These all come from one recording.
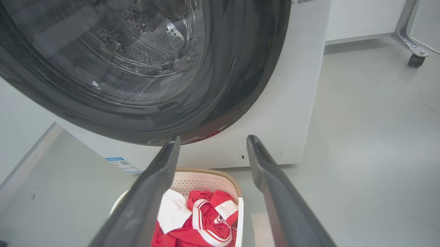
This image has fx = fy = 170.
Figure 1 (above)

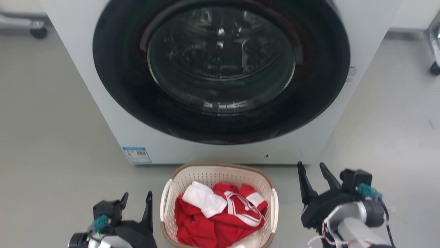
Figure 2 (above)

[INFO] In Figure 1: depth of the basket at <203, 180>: 43 centimetres.
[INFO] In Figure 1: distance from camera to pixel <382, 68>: 71 centimetres.
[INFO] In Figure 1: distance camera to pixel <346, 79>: 72 centimetres.
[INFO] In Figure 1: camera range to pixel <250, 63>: 25 centimetres.
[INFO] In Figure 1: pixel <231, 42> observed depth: 24 centimetres.
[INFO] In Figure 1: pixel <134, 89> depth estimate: 34 centimetres.
